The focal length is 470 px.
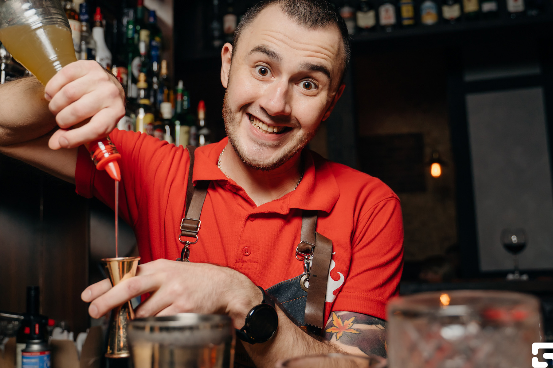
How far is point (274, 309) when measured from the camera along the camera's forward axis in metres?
0.78

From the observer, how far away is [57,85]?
0.69 m

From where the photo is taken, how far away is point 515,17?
3042 millimetres

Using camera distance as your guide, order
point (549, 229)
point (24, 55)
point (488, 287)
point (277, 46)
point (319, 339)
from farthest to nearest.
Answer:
1. point (549, 229)
2. point (488, 287)
3. point (277, 46)
4. point (319, 339)
5. point (24, 55)

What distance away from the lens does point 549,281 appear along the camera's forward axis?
2.94 meters

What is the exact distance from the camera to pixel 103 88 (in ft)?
2.26

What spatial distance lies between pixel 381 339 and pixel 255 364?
34 cm

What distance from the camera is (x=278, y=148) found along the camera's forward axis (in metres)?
1.26

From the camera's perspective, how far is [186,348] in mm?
370

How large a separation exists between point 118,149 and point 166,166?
143mm

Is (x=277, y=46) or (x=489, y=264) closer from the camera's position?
(x=277, y=46)

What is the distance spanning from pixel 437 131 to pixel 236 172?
5.83 meters

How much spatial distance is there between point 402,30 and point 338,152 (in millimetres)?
937

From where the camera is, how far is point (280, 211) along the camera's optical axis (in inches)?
48.6

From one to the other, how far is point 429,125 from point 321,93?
5.77m

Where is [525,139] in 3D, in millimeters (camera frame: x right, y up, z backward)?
(2060, 365, -3878)

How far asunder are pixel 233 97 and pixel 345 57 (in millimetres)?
353

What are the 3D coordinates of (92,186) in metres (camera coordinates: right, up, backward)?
(-0.48, -0.01, -1.23)

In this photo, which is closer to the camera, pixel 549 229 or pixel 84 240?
pixel 84 240

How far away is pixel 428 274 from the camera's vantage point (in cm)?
438

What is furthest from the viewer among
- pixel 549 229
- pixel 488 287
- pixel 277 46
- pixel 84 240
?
pixel 549 229

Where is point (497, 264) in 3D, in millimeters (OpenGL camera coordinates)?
(1817, -665, -3842)

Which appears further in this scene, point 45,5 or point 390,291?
point 390,291
